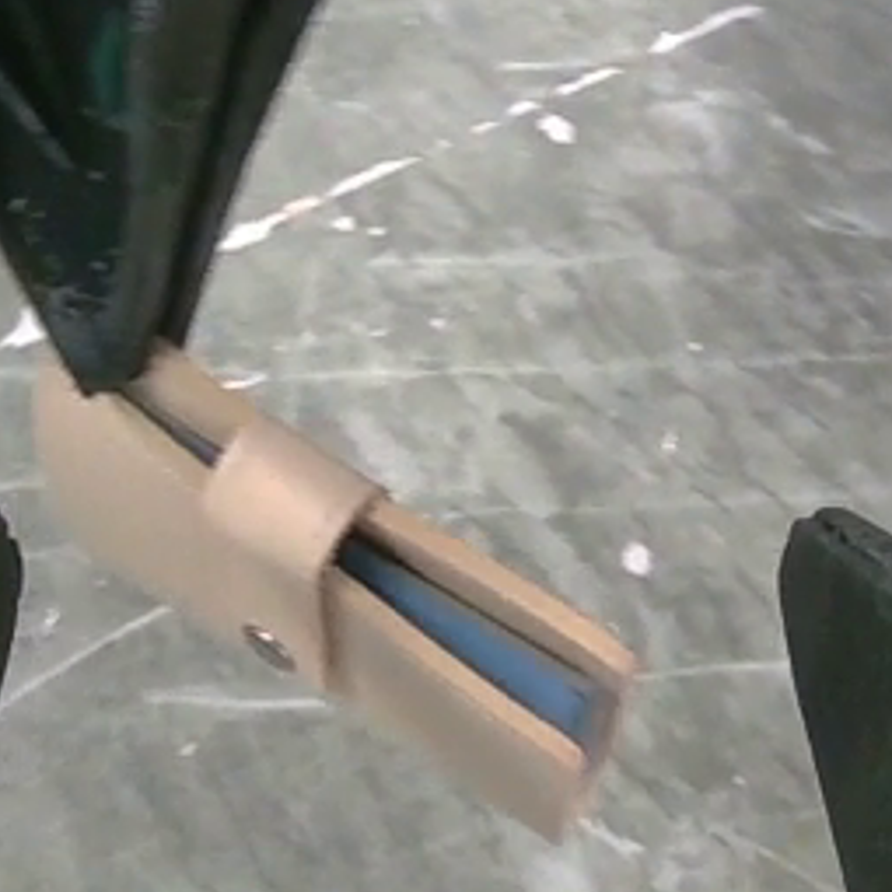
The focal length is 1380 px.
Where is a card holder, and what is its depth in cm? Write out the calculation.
Pixel: (187, 491)
Opposite edges: (40, 392), (604, 758)
Size in the image = √((604 - 40)² + (758 - 392)²) = 672 px
True size ≈ 10.3 cm
Depth = focal length · true size / size in the image = 1380 · 10.3 / 672 = 21.2 cm
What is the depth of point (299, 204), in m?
0.355
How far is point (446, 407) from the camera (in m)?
0.340
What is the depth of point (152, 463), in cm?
20.5
